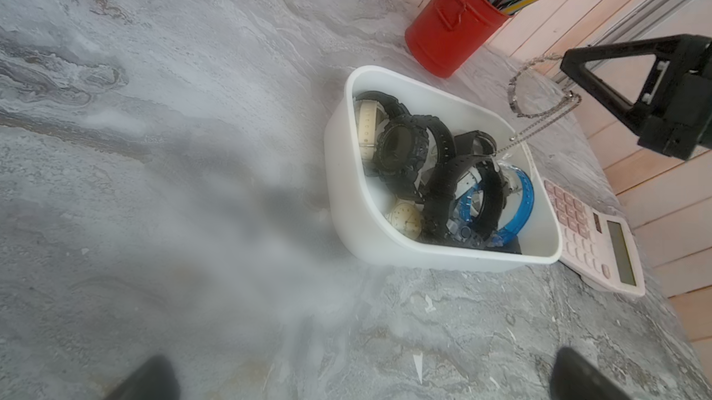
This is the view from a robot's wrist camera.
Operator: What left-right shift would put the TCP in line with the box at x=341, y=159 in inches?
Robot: 0.7 in left
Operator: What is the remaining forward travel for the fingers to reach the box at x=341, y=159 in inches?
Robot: approximately 7.9 in
